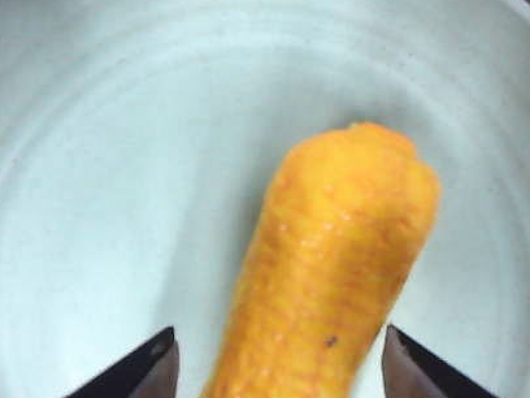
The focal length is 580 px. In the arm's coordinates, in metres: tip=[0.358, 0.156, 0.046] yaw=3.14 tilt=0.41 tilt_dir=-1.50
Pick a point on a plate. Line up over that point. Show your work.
Plate: pixel (73, 158)
Where the gripper would land: (281, 341)
Gap right in the picture ≈ -0.059 m
Gap up in the picture ≈ 0.046 m
Picture right, in the arm's axes = (cos(yaw), sin(yaw)) = (cos(3.14), sin(3.14)) = (-1.000, 0.002)
Picture up, in the arm's axes = (-sin(yaw), cos(yaw)) = (-0.002, -1.000)
Move = gap right × picture right + gap up × picture up = -0.059 × (-1.000, 0.002) + 0.046 × (-0.002, -1.000) = (0.059, -0.046) m
Target = tip + move = (0.358, 0.156) + (0.059, -0.046) = (0.417, 0.110) m
Length of the move = √(0.059² + (-0.046)²) = 0.075 m
Lined up before the move (within 0.02 m)? 0.075 ≥ 0.02, so no
